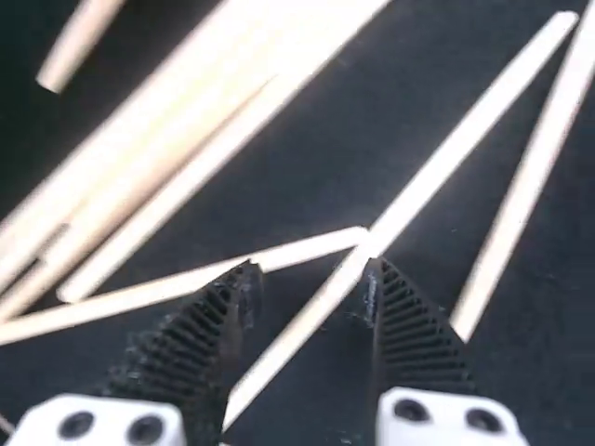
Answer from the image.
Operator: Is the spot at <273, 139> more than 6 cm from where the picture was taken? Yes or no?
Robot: Yes.
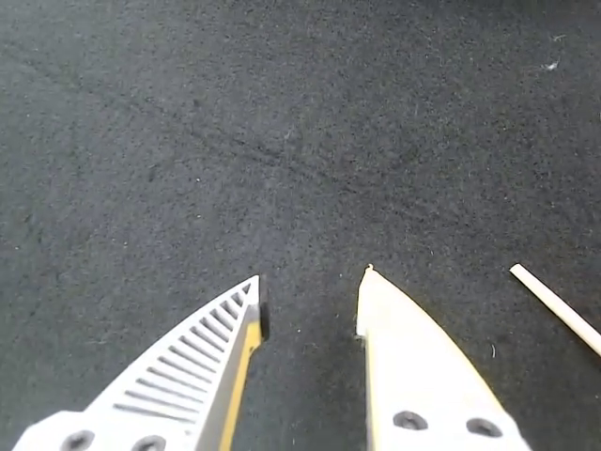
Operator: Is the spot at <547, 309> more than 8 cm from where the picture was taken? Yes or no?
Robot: Yes.
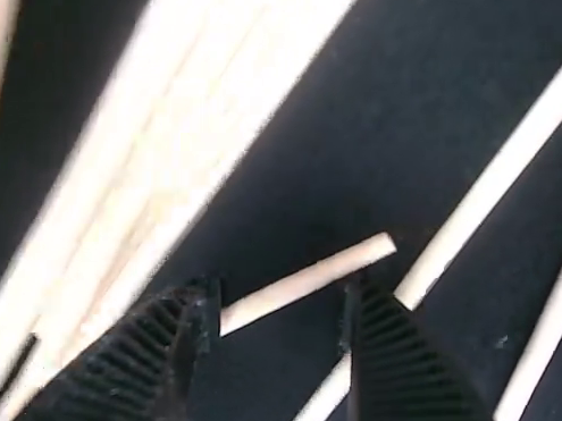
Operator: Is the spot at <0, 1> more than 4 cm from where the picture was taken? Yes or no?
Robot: Yes.
